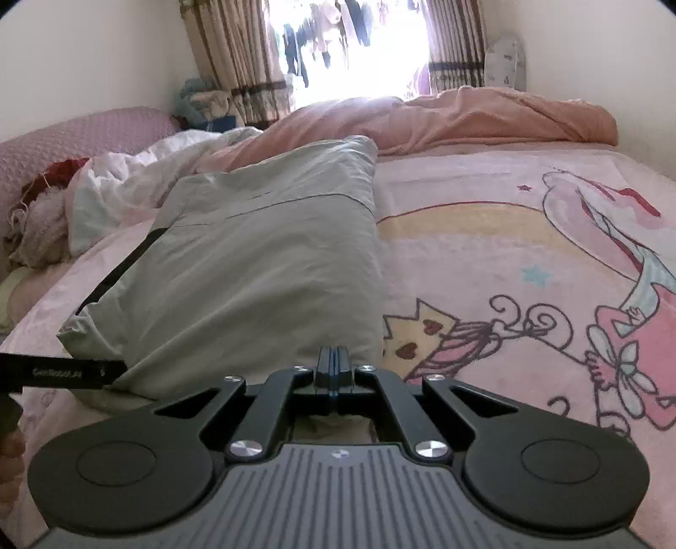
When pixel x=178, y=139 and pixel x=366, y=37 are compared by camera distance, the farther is pixel x=366, y=37.
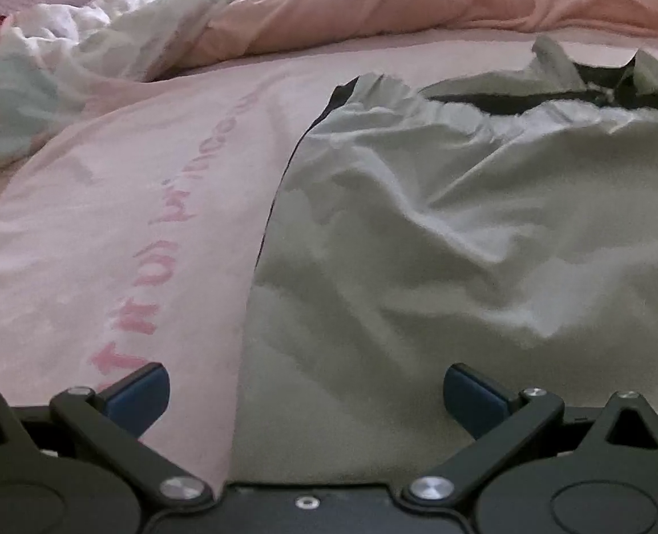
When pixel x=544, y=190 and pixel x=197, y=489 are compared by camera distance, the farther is pixel x=544, y=190.
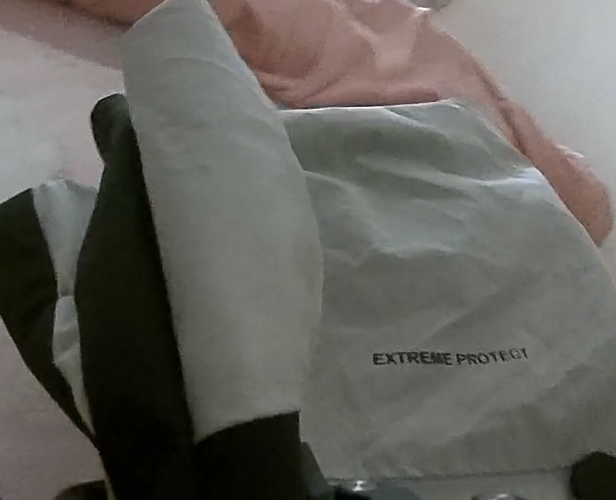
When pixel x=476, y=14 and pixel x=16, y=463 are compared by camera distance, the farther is pixel x=476, y=14.
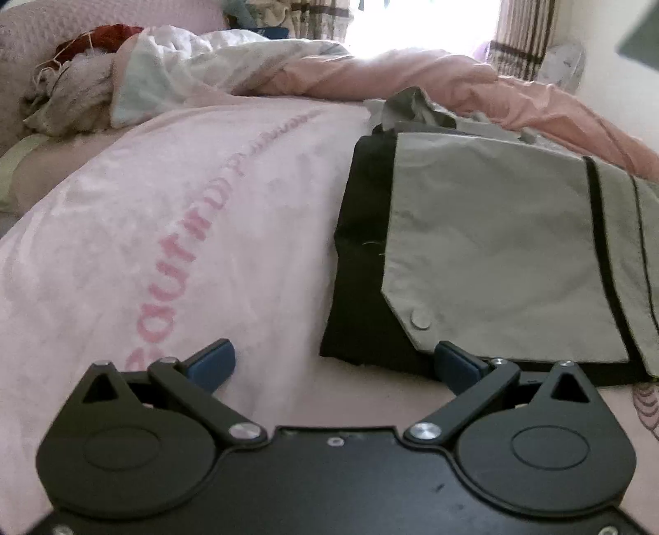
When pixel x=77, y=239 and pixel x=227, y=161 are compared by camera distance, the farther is pixel x=227, y=161.
